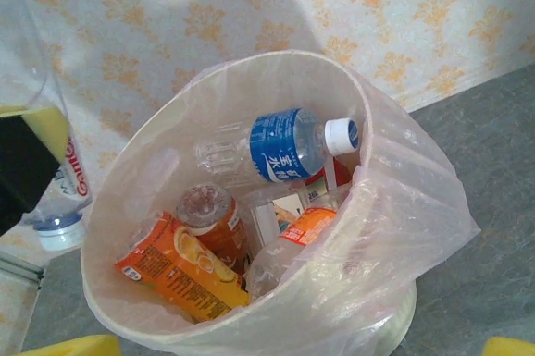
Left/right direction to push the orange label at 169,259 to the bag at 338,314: right.
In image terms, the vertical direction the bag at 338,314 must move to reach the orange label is up.
